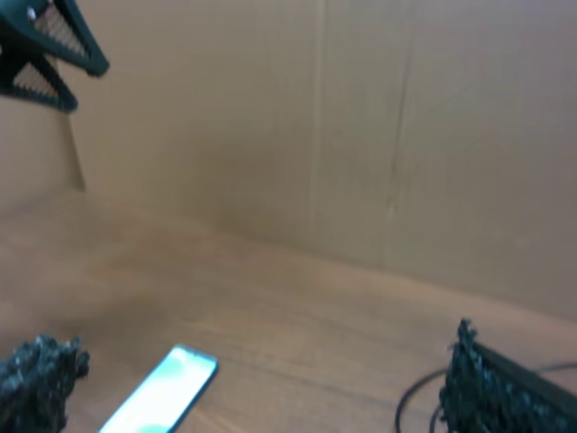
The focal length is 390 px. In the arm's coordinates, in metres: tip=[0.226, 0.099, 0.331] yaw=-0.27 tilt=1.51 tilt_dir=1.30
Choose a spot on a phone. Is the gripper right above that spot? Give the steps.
Phone: pixel (153, 410)
Where the gripper would land: below the image
Offset right in the image ≈ -0.143 m
Offset up in the image ≈ 0.228 m
Image right, in the arm's axes = (cos(yaw), sin(yaw)) = (cos(-0.27), sin(-0.27)) = (0.964, -0.267)
Image up, in the arm's axes = (-sin(yaw), cos(yaw)) = (0.267, 0.964)
Move = offset right * image right + offset up * image up = -0.143 * (0.964, -0.267) + 0.228 * (0.267, 0.964) = (-0.077, 0.258) m
Goal = tip + move = (0.226, 0.099) + (-0.077, 0.258) = (0.149, 0.357) m
Distance to move = sqrt((-0.077)^2 + 0.258^2) = 0.269 m
Lined up (within 0.02 m)? 0.269 >= 0.02, so no
